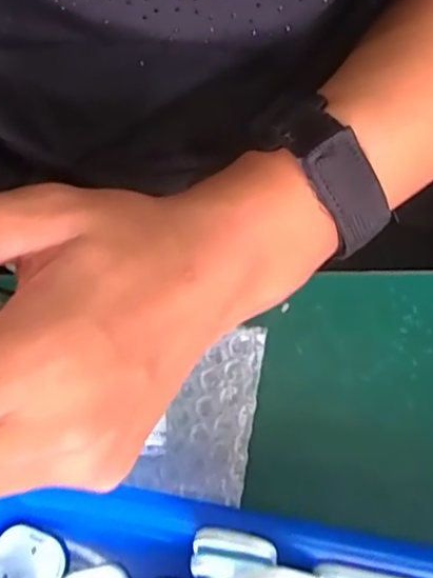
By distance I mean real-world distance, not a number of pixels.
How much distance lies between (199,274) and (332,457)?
0.119m

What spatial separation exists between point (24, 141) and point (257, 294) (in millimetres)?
174

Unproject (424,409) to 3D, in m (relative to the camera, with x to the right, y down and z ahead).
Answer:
(0.091, 0.050, 0.293)

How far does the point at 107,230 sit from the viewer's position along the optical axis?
0.192 meters

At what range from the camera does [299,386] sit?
0.298 meters

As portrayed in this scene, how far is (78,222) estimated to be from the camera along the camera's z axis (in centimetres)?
18.7

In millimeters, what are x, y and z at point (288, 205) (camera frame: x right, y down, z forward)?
(26, -31, 225)

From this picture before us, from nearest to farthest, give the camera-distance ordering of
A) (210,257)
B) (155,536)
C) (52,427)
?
1. (52,427)
2. (210,257)
3. (155,536)

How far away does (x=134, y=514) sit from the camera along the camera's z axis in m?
0.274

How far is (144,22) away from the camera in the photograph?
0.790 feet

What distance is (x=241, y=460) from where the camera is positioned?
285 mm

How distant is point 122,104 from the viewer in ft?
1.028

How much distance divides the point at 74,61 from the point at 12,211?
0.141 metres

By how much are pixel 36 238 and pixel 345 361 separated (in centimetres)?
17.0

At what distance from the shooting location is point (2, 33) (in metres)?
0.274

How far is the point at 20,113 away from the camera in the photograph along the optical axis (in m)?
0.321

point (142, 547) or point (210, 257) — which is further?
point (142, 547)

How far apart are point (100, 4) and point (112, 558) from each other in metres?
0.220

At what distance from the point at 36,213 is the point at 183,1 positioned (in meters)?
0.110

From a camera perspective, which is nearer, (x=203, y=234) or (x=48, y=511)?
(x=203, y=234)

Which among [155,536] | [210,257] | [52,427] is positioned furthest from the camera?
[155,536]

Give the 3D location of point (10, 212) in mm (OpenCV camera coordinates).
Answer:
(-59, -23, 178)
